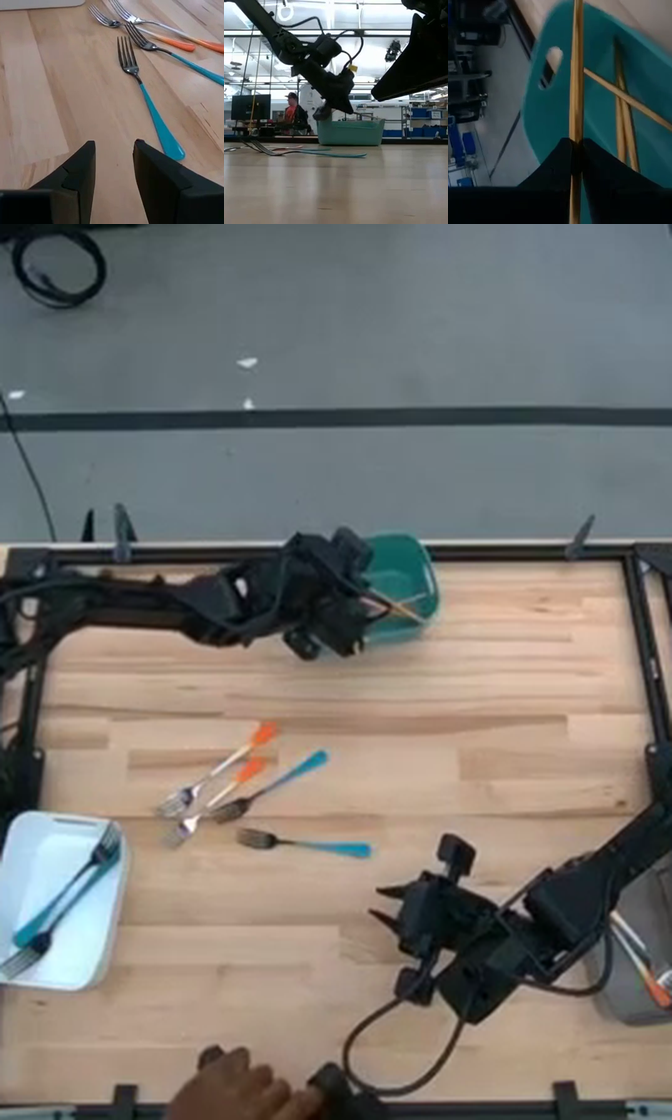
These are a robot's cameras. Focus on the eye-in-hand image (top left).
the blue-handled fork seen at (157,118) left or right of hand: Right.
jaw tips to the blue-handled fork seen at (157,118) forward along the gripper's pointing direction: 0.10 m.
